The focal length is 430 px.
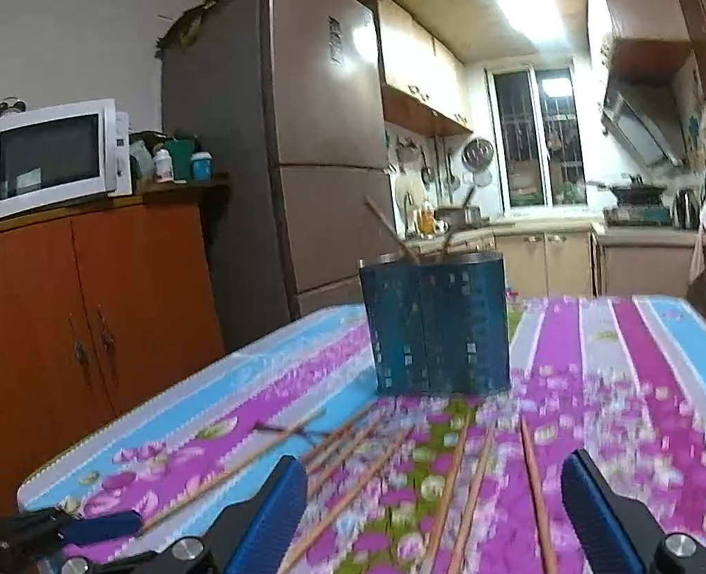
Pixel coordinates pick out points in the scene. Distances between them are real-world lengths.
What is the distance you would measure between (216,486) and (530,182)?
3699 mm

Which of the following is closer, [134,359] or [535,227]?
[134,359]

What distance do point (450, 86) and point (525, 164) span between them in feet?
3.323

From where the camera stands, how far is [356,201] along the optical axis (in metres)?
1.350

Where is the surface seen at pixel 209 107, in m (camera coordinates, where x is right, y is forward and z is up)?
(-0.477, 1.238, 0.581)

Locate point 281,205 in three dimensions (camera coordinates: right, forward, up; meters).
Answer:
(-0.192, 1.109, 0.217)

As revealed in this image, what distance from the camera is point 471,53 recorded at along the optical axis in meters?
3.147

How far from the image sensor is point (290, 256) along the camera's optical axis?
111.9cm

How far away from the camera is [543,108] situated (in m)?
3.267

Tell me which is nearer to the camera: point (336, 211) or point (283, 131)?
point (283, 131)

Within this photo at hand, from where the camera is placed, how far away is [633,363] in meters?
0.399

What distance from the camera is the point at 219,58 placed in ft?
3.879

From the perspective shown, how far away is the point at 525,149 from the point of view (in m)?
3.418

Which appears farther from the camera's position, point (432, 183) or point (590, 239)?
point (432, 183)

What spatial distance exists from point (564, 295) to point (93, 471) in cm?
320.0

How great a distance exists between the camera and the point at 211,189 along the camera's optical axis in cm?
126.6

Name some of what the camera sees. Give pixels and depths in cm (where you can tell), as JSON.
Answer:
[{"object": "microwave", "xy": [53, 156]}, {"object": "fridge", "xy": [292, 138], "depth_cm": 112.4}, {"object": "dark blue perforated utensil holder", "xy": [439, 324], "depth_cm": 39.7}]

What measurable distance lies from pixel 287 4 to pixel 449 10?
1.817 metres
